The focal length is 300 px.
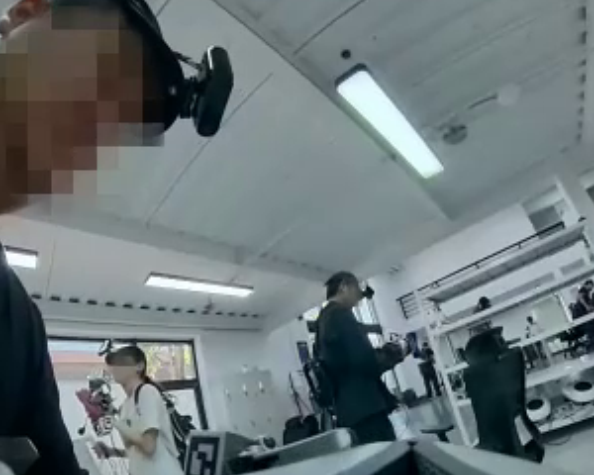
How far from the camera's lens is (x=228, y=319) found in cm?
515.5

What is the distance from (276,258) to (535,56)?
332.1 centimetres

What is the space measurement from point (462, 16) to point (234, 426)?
4881 mm

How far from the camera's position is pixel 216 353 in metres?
4.753

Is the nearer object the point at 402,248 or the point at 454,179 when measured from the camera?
the point at 454,179

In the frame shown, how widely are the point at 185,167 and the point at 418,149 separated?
1.719m

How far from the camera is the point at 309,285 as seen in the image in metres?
4.615

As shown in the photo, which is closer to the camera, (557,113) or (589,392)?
(589,392)

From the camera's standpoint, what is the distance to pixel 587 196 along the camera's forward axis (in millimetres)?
2214

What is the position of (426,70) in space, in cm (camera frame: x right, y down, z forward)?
(79.5, -119.0, 184.6)

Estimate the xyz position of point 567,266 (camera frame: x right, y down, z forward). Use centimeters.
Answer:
(701.2, 50.3, 573.0)

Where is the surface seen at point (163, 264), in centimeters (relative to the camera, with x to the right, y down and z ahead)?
(-144.9, 25.2, 336.0)

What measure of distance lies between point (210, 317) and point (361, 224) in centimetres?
298.6

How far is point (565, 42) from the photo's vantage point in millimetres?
1490

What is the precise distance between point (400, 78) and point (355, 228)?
1871 millimetres

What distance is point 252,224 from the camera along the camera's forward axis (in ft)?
10.335

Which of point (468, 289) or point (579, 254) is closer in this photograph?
point (468, 289)

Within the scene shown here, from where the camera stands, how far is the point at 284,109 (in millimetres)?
2081

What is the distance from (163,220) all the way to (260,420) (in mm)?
3055

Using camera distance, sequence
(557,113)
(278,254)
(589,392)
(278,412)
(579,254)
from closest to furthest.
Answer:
1. (589,392)
2. (557,113)
3. (278,254)
4. (278,412)
5. (579,254)

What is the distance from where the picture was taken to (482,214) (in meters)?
3.134

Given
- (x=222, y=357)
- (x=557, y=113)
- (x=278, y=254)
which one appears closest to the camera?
(x=557, y=113)

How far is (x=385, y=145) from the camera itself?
2190 millimetres
